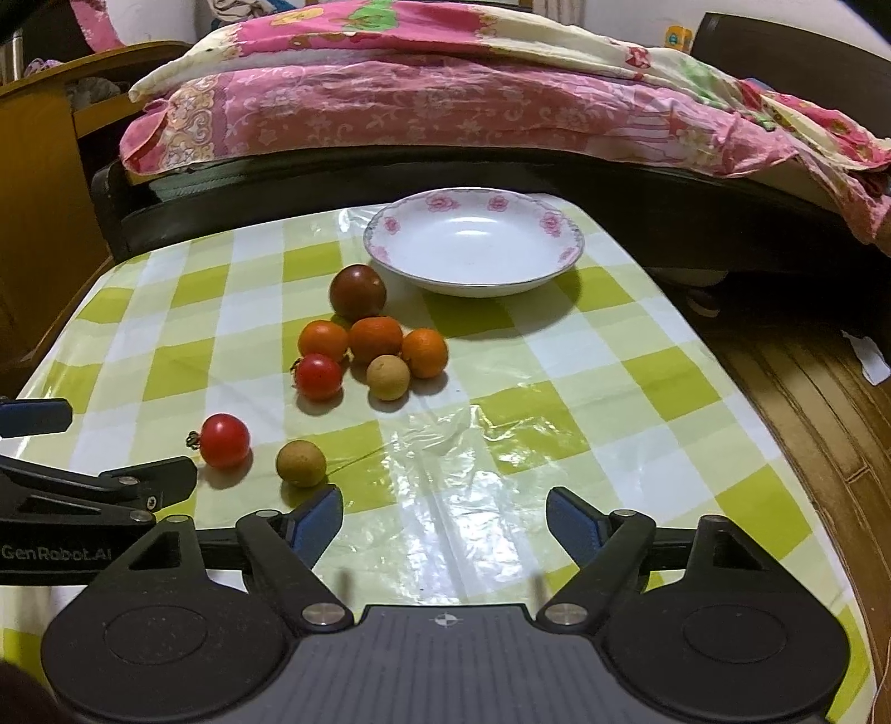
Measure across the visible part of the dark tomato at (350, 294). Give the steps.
Physical size ≈ 4.1 cm
Opposite edges: (329, 301), (384, 284)
Size in pixels = √((384 − 329)² + (301 − 284)²) = 58 px
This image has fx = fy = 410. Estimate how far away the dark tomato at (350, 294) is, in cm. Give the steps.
Depth = focal length × physical size ÷ size in pixels = 410 × 4.1 ÷ 58 = 29.0 cm
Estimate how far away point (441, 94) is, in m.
0.355
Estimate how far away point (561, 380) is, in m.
0.258
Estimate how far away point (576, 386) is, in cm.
25.5
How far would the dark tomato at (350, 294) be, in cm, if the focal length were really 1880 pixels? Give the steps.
Depth = focal length × physical size ÷ size in pixels = 1880 × 4.1 ÷ 58 = 132.9 cm
